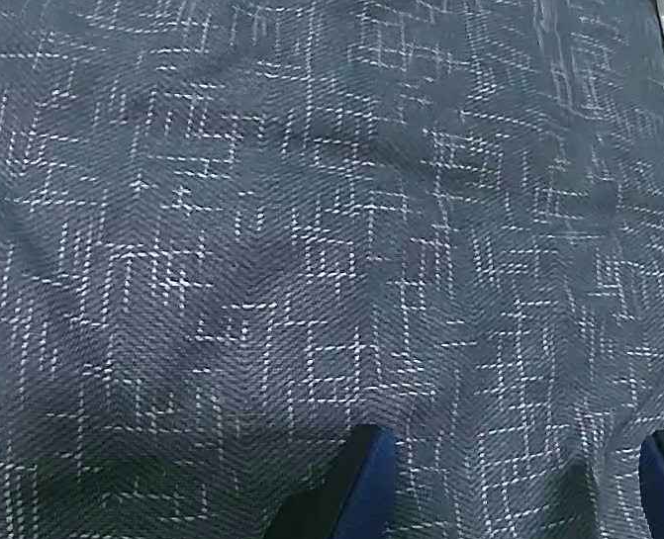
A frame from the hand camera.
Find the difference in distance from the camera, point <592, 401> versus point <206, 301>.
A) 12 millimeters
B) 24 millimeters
B)
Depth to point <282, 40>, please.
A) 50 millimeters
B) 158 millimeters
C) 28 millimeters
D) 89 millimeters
B)
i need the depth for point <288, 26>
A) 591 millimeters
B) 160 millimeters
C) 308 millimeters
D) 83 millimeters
B)
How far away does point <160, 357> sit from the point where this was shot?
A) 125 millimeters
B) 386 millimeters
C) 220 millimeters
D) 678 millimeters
A)
